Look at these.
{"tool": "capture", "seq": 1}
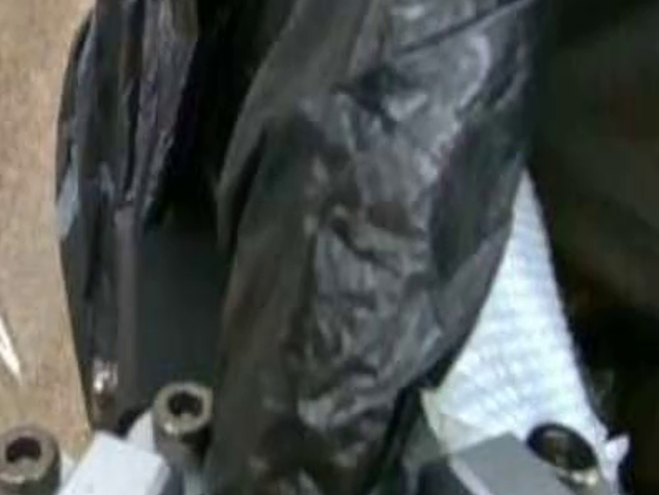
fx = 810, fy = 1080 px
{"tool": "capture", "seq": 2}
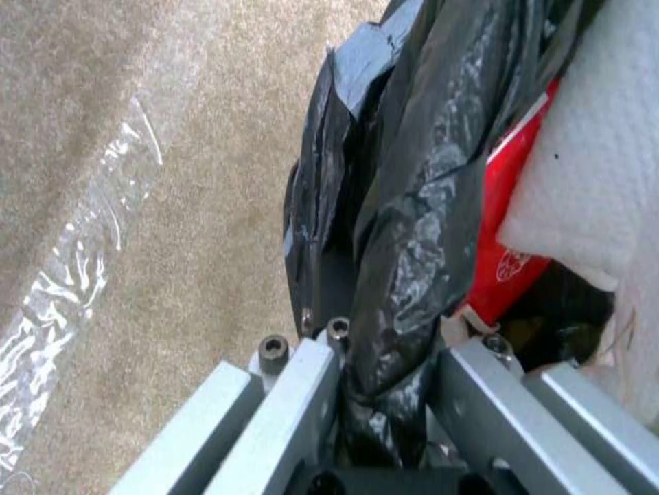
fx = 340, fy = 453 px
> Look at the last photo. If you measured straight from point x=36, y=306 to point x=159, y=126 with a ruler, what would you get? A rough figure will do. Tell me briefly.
The 3D distance between point x=36, y=306 and point x=159, y=126 comes to 0.17 m.
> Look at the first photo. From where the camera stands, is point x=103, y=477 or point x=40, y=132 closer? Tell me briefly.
Depth-wise, of point x=103, y=477 and point x=40, y=132, the nearer is point x=103, y=477.
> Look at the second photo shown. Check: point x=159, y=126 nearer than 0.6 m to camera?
yes
